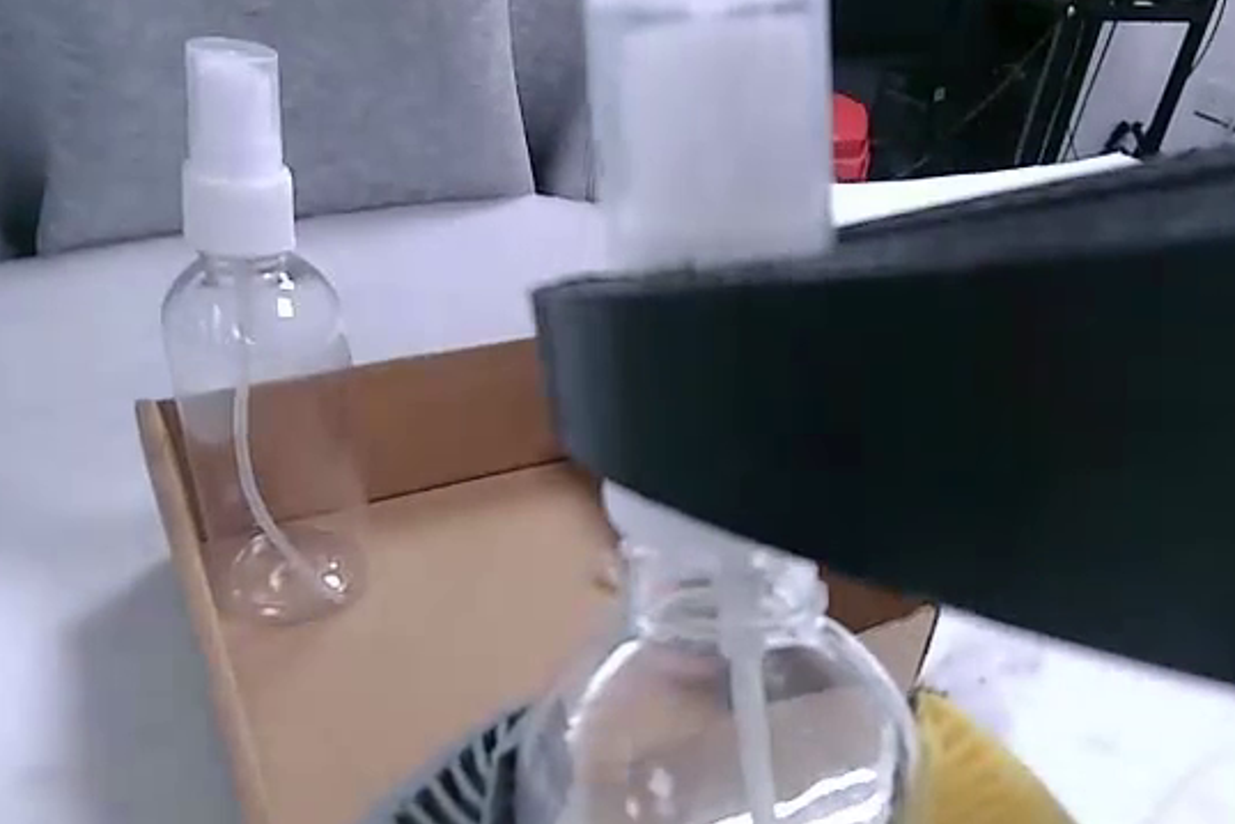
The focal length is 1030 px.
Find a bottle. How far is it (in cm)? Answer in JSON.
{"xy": [251, 313], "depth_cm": 23.0}
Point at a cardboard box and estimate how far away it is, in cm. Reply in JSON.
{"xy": [490, 540], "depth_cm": 32.1}
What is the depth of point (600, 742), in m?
0.100
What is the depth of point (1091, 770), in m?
0.278
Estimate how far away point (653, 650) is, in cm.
9.8
